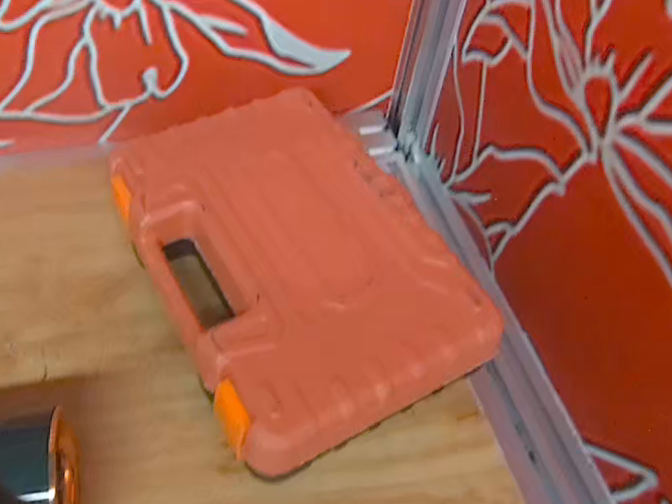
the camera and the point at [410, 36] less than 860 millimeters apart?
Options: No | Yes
Yes

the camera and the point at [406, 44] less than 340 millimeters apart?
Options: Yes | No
No

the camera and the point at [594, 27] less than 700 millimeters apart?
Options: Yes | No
Yes

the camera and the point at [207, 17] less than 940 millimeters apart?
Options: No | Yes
Yes

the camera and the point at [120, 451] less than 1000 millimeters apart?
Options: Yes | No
Yes

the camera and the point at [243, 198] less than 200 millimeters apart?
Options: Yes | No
No

